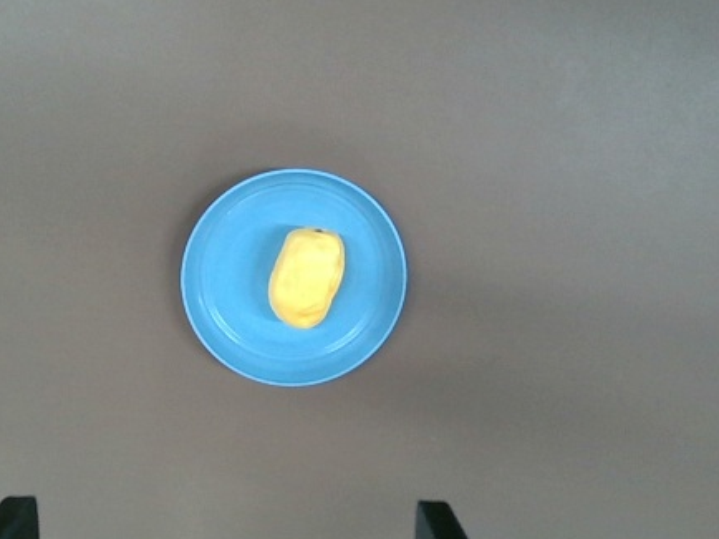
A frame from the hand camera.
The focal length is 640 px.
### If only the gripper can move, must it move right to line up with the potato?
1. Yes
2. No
1. Yes

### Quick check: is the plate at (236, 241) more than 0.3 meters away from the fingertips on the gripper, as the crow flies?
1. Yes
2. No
1. Yes

